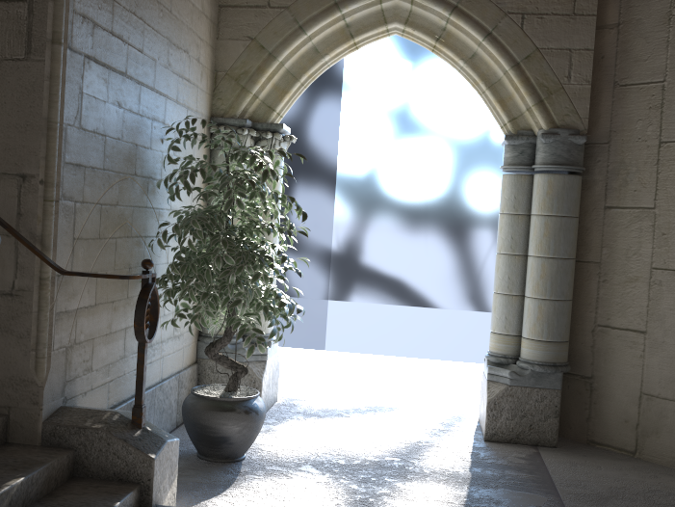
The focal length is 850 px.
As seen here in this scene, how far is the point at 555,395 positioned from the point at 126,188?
2.61 meters

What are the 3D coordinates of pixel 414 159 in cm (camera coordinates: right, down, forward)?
(60, -73, 670)

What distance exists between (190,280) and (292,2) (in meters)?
1.97

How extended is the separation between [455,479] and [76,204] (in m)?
2.15

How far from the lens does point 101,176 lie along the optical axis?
337 centimetres

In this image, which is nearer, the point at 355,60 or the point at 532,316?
the point at 532,316

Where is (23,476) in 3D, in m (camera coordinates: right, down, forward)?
(-0.97, 0.69, 2.61)

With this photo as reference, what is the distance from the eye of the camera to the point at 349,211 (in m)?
6.76

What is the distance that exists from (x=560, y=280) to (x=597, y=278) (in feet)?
0.96

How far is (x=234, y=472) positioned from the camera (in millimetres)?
3858

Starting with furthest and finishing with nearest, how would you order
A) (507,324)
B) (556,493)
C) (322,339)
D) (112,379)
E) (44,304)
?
(322,339) → (507,324) → (556,493) → (112,379) → (44,304)

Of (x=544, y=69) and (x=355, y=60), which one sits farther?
(x=355, y=60)

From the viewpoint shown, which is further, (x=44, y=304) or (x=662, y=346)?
(x=662, y=346)

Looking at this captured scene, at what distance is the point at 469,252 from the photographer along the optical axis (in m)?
6.67

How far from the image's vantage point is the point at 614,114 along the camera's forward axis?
4.85 meters

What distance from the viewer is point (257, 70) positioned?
4.93 meters

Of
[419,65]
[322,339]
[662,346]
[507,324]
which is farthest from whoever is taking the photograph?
[322,339]

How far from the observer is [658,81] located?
183 inches

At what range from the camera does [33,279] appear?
296 centimetres

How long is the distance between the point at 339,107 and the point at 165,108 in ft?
9.26

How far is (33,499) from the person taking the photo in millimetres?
2667

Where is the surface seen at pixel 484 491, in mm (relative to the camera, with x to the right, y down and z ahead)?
(665, 1072, 3858)

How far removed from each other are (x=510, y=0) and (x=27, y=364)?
3260 millimetres
